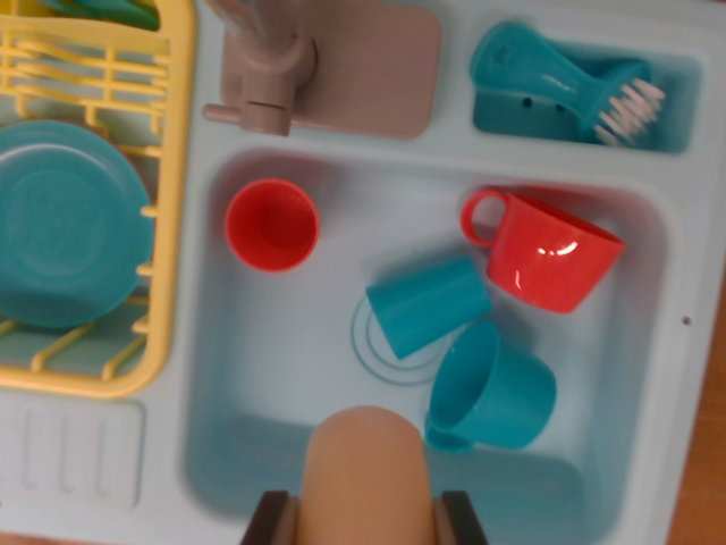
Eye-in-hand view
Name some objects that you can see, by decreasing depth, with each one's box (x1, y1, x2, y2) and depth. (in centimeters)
1. red cup: [225, 178, 320, 272], 35.1 cm
2. teal plate: [0, 120, 154, 328], 33.7 cm
3. teal cup: [366, 254, 491, 359], 32.7 cm
4. yellow dish rack: [0, 0, 195, 399], 31.7 cm
5. red cup: [461, 190, 625, 313], 31.1 cm
6. teal cup: [425, 322, 557, 452], 30.6 cm
7. teal brush: [471, 23, 666, 146], 29.9 cm
8. brown toy faucet: [208, 0, 315, 135], 22.2 cm

